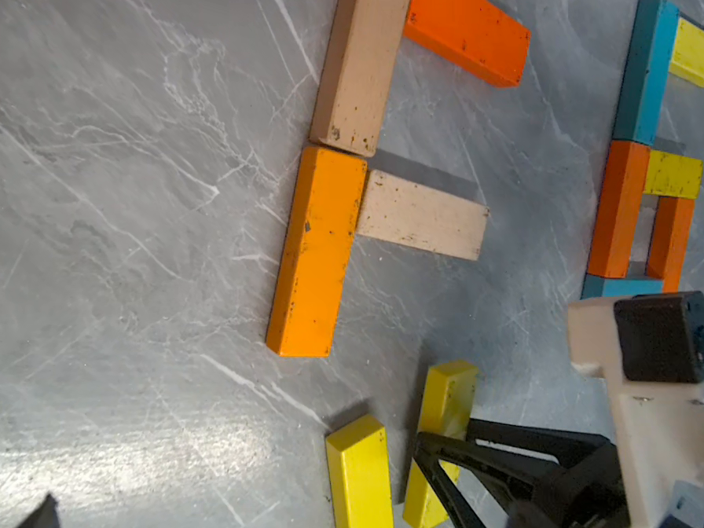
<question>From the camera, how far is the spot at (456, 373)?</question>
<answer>It's roughly 12.1 inches from the lens.</answer>
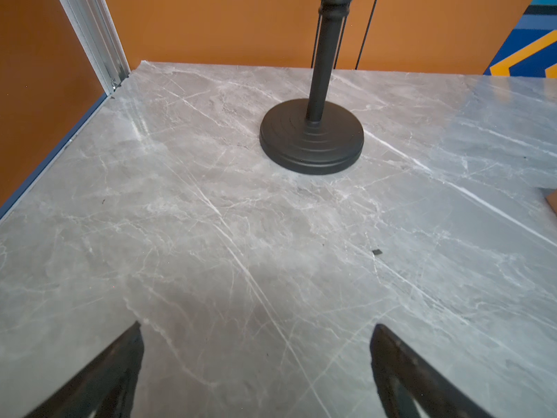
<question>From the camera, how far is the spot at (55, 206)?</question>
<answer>It's roughly 7.6 inches from the lens.</answer>
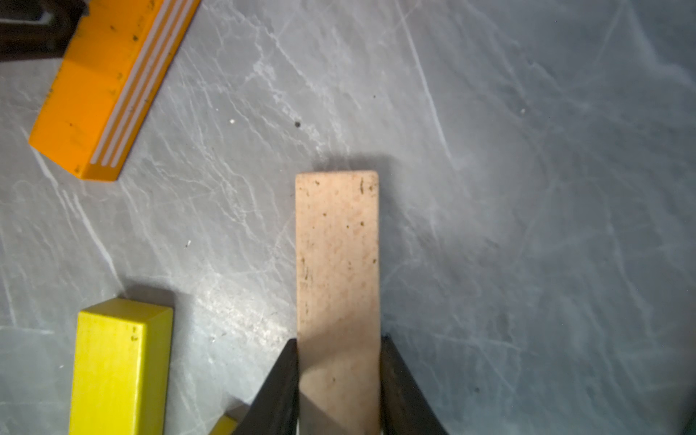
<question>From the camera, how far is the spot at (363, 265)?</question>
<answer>It's roughly 3.3 inches from the lens.</answer>
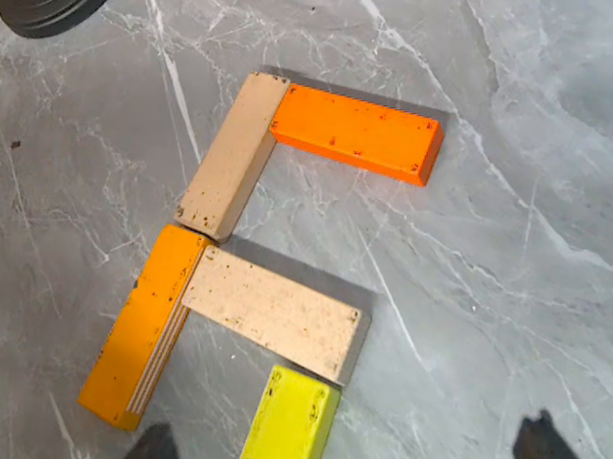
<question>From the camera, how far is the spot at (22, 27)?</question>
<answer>It's roughly 18.0 inches from the lens.</answer>
